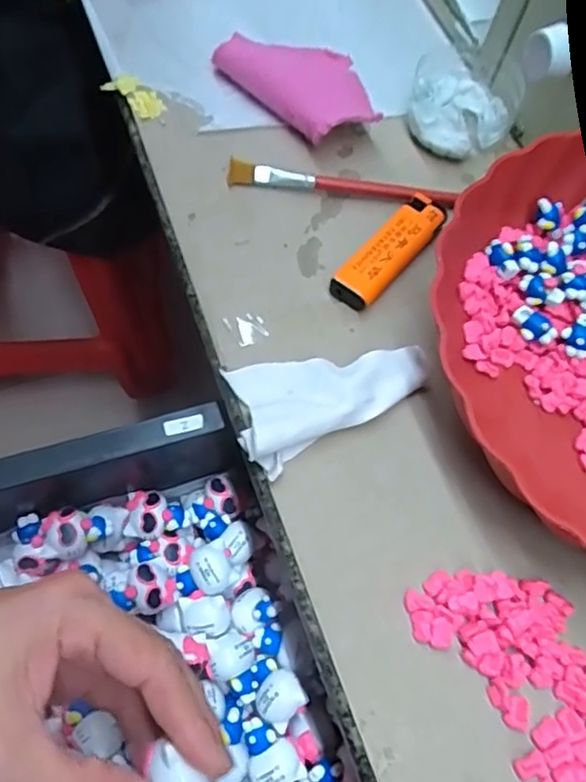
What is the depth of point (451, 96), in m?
0.367
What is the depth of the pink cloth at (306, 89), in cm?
38.1
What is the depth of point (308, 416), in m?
0.287
